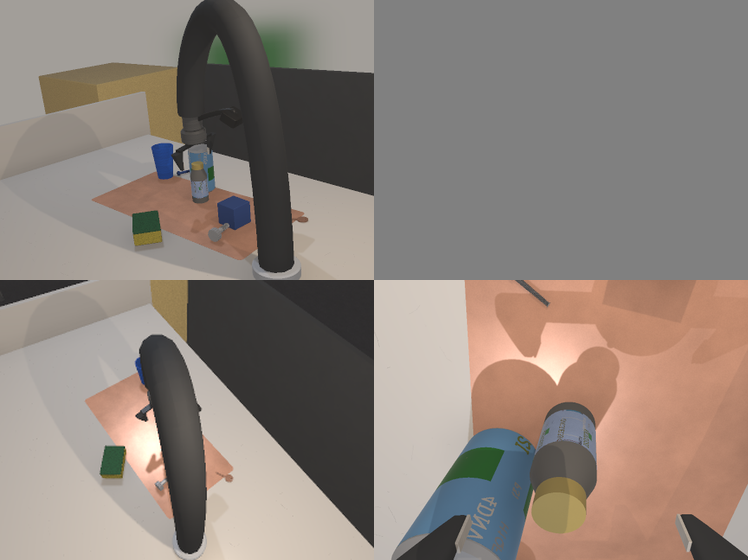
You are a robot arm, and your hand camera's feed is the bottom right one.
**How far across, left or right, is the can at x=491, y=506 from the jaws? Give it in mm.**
49mm left, approximately.

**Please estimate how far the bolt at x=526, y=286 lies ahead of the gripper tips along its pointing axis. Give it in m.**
Close to 0.105m.

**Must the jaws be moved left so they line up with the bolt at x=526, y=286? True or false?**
True.

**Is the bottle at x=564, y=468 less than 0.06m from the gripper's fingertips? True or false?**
True.

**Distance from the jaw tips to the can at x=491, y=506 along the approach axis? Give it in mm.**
23mm along the approach axis.

